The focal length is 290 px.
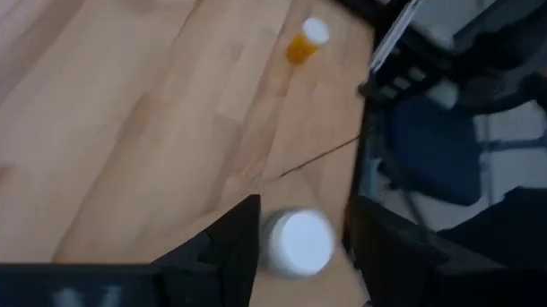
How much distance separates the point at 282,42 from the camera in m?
0.51

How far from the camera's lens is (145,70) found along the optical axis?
1.262 feet

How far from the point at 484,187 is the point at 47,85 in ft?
4.63

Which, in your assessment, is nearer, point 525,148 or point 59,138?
point 59,138

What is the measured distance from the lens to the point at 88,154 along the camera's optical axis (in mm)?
327

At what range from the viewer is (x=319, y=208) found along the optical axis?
0.38 metres

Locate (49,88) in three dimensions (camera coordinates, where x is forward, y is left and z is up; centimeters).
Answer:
(33.1, 25.1, 7.3)

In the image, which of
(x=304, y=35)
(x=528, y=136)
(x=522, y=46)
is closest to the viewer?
(x=304, y=35)

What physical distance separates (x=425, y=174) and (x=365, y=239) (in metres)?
1.05

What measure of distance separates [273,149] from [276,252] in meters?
0.22

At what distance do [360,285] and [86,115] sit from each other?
399 mm

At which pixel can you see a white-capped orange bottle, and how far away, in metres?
(306, 40), 0.450 metres

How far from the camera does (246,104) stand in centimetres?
43.5

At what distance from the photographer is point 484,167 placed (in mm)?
1177

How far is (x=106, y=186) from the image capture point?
12.80 inches

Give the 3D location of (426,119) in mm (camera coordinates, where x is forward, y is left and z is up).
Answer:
(1095, -587, 130)

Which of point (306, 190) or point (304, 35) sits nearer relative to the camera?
point (306, 190)

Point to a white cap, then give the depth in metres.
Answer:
[299,242], 0.229 metres

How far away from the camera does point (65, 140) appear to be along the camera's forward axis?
1.054 ft
